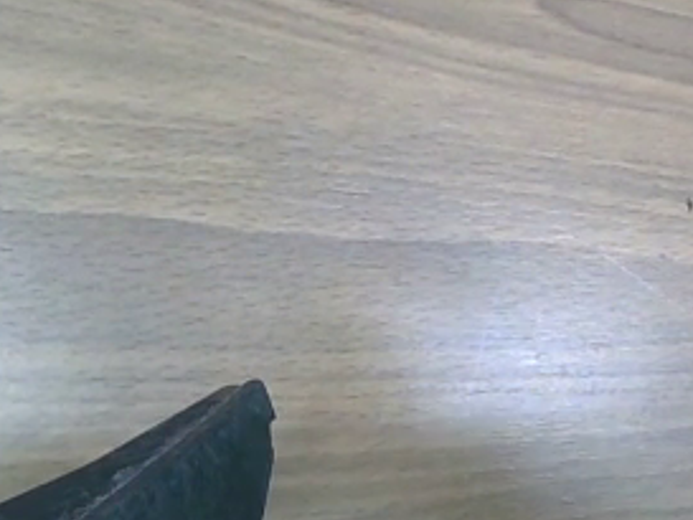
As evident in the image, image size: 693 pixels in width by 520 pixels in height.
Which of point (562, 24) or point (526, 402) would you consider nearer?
point (526, 402)

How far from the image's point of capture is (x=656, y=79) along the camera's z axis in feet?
0.892

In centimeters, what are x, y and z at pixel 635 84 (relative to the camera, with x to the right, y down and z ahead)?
(8.0, -4.9, 26.9)

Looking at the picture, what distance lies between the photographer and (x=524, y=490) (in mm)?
236

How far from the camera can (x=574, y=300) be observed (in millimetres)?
250

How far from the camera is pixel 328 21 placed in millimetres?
242

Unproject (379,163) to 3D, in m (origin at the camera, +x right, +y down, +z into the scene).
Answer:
(0.008, -0.023, 0.239)

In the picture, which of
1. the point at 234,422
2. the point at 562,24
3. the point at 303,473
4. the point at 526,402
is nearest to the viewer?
the point at 234,422

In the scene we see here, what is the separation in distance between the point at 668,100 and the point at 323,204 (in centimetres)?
10.8

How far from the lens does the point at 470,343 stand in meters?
0.238

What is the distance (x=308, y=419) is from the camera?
0.223 metres

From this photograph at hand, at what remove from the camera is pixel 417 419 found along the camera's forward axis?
231 millimetres

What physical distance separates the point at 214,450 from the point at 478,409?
0.116 metres

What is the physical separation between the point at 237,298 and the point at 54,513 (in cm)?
12.3

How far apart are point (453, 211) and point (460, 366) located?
38mm

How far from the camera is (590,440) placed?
24.4cm

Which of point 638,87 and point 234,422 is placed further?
point 638,87

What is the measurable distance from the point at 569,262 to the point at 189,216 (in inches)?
3.74

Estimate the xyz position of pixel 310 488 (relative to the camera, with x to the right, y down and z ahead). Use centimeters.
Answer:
(-0.7, 5.0, 22.0)

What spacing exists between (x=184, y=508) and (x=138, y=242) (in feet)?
0.348

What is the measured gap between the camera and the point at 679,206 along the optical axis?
0.266 meters

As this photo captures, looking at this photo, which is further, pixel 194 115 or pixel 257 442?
pixel 194 115

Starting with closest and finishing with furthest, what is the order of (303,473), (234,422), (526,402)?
(234,422) → (303,473) → (526,402)
